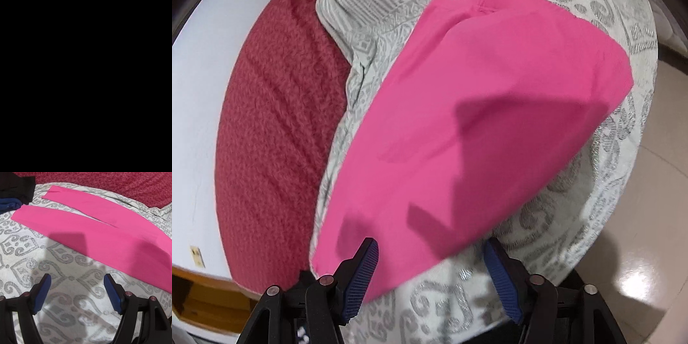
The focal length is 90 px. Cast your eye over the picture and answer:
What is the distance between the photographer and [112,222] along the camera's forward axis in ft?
0.883

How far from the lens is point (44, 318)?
11.7 centimetres

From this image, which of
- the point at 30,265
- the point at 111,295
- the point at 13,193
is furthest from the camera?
the point at 13,193

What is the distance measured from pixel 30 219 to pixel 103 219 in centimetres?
22.3

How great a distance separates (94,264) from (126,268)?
0.077 meters

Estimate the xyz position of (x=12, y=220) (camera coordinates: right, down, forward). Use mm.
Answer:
(-234, -118, 210)

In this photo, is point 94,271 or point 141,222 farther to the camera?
point 141,222

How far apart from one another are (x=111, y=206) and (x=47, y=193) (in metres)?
0.263

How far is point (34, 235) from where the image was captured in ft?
0.647

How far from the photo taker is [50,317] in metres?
0.120

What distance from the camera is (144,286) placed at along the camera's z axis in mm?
187

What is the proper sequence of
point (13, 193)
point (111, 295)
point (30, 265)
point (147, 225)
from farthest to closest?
point (147, 225)
point (13, 193)
point (30, 265)
point (111, 295)

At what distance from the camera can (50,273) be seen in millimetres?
162

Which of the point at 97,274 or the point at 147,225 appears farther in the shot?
the point at 147,225

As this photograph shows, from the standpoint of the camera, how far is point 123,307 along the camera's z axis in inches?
2.71

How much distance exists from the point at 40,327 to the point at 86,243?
0.658 feet

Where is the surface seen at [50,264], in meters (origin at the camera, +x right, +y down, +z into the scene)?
(-0.068, 0.012, 0.170)

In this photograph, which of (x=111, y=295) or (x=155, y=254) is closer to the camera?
(x=111, y=295)

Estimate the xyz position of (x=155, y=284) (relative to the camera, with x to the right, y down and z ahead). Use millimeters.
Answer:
(184, 72, 190)

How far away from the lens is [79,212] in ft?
0.886

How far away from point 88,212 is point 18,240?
22.1cm

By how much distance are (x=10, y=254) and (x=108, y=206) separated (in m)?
0.329

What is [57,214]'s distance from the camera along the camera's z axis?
246mm
